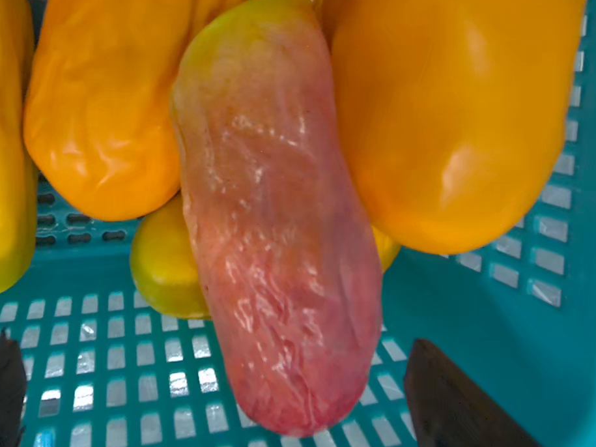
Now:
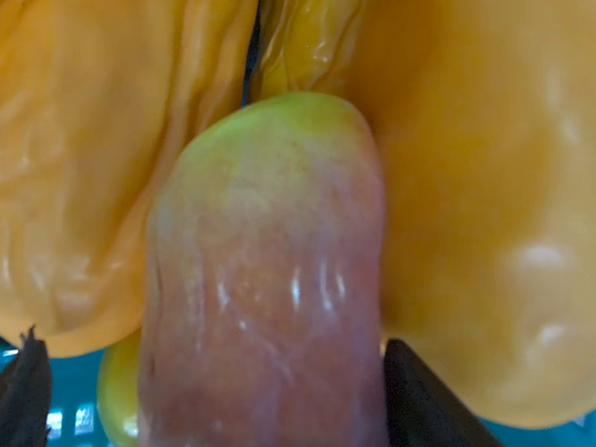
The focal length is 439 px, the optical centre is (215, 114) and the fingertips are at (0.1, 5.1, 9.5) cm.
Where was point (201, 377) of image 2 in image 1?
[218, 186]
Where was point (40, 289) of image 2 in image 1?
[98, 151]
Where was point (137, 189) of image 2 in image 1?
[169, 79]
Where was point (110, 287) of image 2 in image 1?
[149, 150]
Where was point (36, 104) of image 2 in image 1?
[96, 12]
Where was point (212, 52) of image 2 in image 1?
out of view
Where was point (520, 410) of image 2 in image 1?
[443, 222]
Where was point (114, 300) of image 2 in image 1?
[154, 161]
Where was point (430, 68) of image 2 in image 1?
out of view
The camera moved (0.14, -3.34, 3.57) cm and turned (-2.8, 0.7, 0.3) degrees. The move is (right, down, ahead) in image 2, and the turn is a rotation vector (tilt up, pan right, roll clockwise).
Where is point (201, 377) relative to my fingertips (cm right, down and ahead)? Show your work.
In image 1: (218, 186)
Lens distortion: small
Without the rotation = (218, 186) rotated by (2.8, -0.7, -0.3) degrees = (213, 164)
Parallax in y = 164 − 377 = -213 px
Pixels from centre = 164 − 114 = 50 px
Depth = (focal length × move down − pixels from centre × move ahead) / parallax = (439 × (-3.34) − 50 × 3.57) / (-213) = (-1466.26 − 178.5) / (-213) = -1644.76 / (-213) = 7.7 cm
Right of the camera ≈ -0.3 cm
Down from the camera ≈ 4.3 cm
From the fingertips = (right, down, depth) − fingertips = (-0.3, 4.3, 7.7) − (0.1, 5.1, 9.5) = (-0.4, -0.8, -1.8) cm
Between the fingers? maybe
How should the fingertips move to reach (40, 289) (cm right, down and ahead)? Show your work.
In image 1: (98, 151)
Lens distortion: small
Without the rotation = (98, 151) rotated by (2.8, -0.7, -0.3) degrees = (93, 130)
Parallax in y = 130 − 289 = -159 px
Pixels from centre = 130 − 114 = 16 px
Depth = (focal length × move down − pixels from centre × move ahead) / parallax = (439 × (-3.34) − 16 × 3.57) / (-159) = (-1466.26 − 57.12) / (-159) = -1523.38 / (-159) = 9.6 cm
Right of the camera ≈ -3.8 cm
Down from the camera ≈ 3.6 cm
From the fingertips = (right, down, depth) − fingertips = (-3.8, 3.6, 9.6) − (0.1, 5.1, 9.5) = (-3.9, -1.5, 0.1) cm
Between the fingers? maybe
